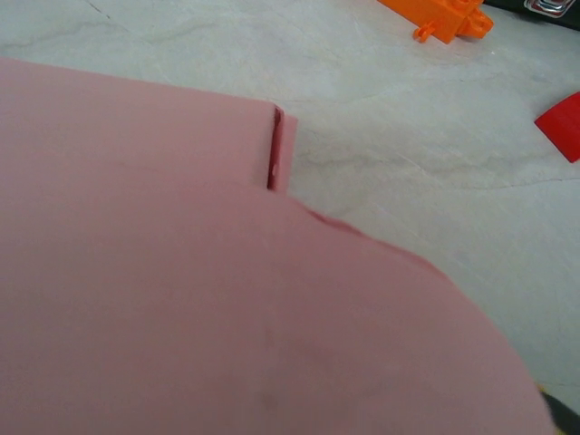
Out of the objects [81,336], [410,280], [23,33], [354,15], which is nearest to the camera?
[81,336]

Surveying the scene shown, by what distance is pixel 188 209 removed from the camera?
0.491 ft

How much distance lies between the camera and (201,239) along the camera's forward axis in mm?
144

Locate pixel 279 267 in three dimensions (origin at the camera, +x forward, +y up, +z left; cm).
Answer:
(13.8, -1.9, 0.2)

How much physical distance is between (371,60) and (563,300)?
16.1 cm

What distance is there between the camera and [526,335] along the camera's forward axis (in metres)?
0.15

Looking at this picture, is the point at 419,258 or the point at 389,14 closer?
the point at 419,258

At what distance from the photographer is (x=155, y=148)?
0.16m

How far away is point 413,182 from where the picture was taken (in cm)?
17.8

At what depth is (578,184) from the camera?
19.1 cm

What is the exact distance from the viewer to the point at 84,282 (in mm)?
132

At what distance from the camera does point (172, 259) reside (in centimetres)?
14.0

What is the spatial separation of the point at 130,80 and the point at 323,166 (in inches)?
4.28

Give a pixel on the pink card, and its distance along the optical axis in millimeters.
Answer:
(181, 273), 137 millimeters

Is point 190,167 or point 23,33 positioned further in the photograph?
point 23,33

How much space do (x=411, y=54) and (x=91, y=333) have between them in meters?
0.23

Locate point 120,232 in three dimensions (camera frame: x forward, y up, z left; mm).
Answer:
(142, -6, 66)

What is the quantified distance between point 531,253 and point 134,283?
17.8 centimetres
